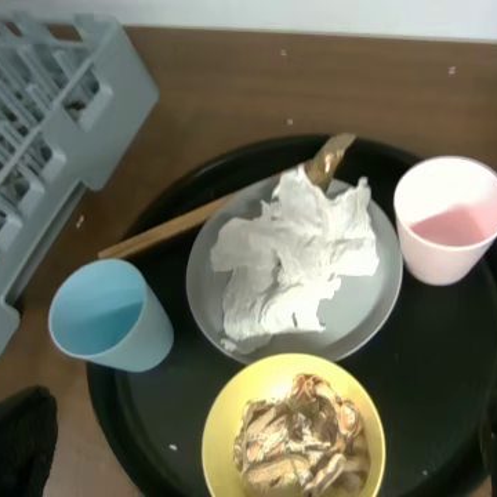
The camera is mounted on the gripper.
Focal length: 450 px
Query: Would someone who claims the black tray @ column 450, row 351 lies left of the image centre be mistaken?
Result: yes
Query: If the plate @ column 355, row 312 were slid straight up to the top edge of the photo, would it still be in the right half?
Result: yes
